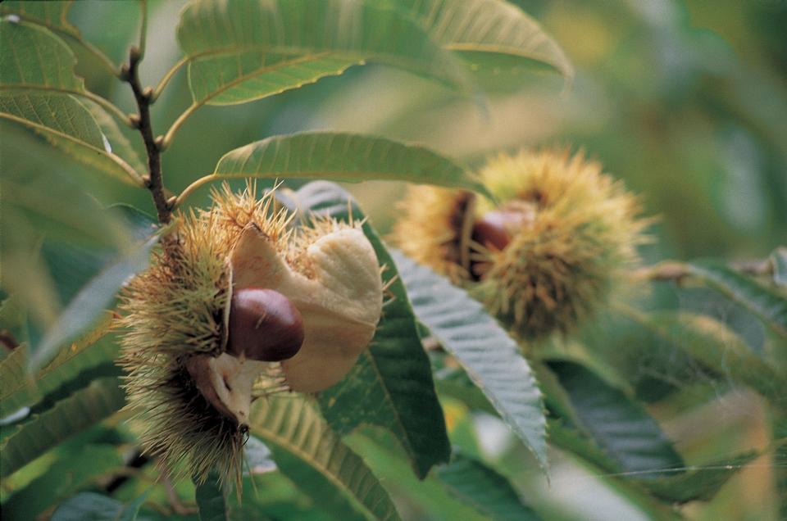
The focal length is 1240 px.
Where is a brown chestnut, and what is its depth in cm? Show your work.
Location: (264, 325)
Edges: (232, 298), (297, 352)
Size in pixels = √((297 - 232)² + (352 - 298)²) = 85 px
Actual size ≈ 2.7 cm
Distance from the camera = focal length × actual size / size in pixels = 1240 × 2.7 / 85 = 39.4 cm
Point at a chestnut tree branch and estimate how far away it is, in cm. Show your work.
Location: (147, 135)
Edges: (132, 48), (165, 222)
Size in pixels = √((165 - 132)² + (222 - 48)²) = 177 px
Actual size ≈ 5.7 cm
Distance from the camera = focal length × actual size / size in pixels = 1240 × 5.7 / 177 = 39.9 cm
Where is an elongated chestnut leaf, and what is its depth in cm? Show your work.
Location: (343, 161)
Edges: (225, 154), (474, 176)
Size in pixels = √((474 - 225)² + (176 - 154)²) = 250 px
Actual size ≈ 8.3 cm
Distance from the camera = focal length × actual size / size in pixels = 1240 × 8.3 / 250 = 41.2 cm
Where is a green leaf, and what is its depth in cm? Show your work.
Location: (384, 361)
Edges: (333, 184), (419, 477)
Size in pixels = √((419 - 333)² + (477 - 184)²) = 305 px
Actual size ≈ 11.3 cm
Distance from the camera = focal length × actual size / size in pixels = 1240 × 11.3 / 305 = 45.9 cm
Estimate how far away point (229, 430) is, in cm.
40.3
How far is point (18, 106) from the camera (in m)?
0.388
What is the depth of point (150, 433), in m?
0.405
